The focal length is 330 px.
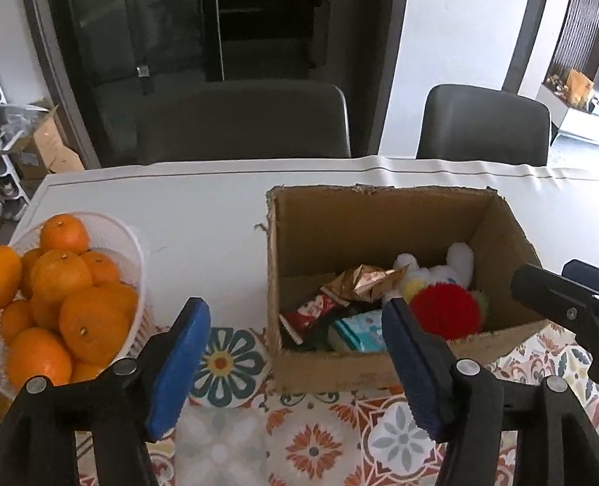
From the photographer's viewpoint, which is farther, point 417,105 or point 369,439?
point 417,105

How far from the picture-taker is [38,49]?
0.88m

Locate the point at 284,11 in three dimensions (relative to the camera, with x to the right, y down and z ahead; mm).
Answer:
(-135, -2108, 2449)

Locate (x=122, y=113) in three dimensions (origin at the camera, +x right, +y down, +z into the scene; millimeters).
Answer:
(-878, -627, 1350)

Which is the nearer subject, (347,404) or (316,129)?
(347,404)

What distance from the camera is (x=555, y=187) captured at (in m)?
0.54

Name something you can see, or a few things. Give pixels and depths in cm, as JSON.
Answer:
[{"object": "gold biscuit packet", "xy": [361, 278], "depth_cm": 29.5}, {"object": "red snack packet", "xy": [308, 311], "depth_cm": 31.1}, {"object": "open cardboard box", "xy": [326, 225], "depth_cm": 31.3}, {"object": "white plush rabbit", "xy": [460, 264], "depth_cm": 33.2}, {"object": "red fuzzy ball", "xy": [446, 311], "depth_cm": 25.5}, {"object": "teal packet", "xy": [361, 331], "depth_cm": 28.8}]

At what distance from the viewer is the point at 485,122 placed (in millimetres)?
567

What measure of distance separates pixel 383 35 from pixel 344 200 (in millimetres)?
1205

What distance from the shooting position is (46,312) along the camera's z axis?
24.7 centimetres

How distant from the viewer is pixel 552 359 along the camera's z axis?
1.054 ft

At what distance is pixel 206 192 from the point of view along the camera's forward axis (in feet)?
1.60

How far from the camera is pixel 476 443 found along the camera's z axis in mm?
57

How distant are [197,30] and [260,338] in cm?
127.1

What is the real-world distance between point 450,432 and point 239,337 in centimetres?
30.6

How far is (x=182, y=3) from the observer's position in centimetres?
97.7

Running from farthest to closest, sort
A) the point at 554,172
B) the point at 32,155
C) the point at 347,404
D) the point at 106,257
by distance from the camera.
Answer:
1. the point at 32,155
2. the point at 554,172
3. the point at 106,257
4. the point at 347,404

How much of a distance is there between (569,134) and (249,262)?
2758mm
